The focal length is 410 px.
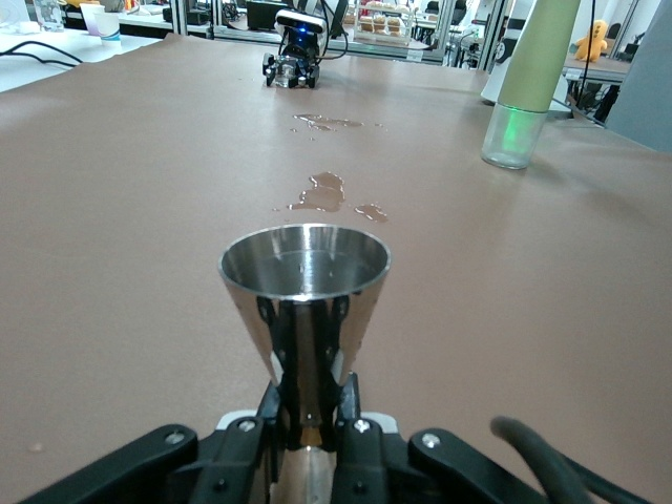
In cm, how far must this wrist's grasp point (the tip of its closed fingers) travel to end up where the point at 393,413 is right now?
7.2

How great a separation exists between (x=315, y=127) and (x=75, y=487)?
63.6cm

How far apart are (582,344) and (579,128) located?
0.775 m

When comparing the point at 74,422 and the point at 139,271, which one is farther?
the point at 139,271

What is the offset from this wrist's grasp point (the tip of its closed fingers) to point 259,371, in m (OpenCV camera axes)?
(-0.035, 0.004, 0.069)

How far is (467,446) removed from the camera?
10.9cm

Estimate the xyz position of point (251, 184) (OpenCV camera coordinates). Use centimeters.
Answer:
(-9.8, -8.0, 45.3)

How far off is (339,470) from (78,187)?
42.3cm

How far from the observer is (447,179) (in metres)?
0.533

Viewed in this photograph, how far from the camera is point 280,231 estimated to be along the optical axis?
0.139 meters

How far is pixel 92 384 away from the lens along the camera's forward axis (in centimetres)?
21.4

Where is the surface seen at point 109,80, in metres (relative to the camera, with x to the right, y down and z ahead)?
(-0.458, -0.352, 0.805)

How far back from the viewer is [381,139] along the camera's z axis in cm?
65.6

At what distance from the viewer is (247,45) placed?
1.472 metres

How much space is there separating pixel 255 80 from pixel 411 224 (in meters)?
0.711

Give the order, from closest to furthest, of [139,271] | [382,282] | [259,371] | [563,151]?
1. [382,282]
2. [259,371]
3. [139,271]
4. [563,151]

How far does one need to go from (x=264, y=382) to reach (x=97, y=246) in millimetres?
194

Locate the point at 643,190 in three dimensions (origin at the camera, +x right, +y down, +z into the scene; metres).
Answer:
(0.434, -0.094, 0.575)

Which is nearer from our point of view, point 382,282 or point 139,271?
point 382,282

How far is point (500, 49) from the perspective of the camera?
0.970 meters

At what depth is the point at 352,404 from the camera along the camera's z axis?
0.136 m

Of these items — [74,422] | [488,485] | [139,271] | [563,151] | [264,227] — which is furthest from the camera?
[563,151]

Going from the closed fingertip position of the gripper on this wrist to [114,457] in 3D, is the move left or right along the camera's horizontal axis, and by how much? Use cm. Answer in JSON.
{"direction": "left", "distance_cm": 4.6}

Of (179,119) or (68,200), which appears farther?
(179,119)

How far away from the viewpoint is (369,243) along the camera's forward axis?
129 millimetres

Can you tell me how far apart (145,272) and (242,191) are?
16.3cm

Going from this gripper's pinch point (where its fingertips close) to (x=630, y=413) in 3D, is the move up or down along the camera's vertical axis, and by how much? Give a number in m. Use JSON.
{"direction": "down", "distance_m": 0.030}
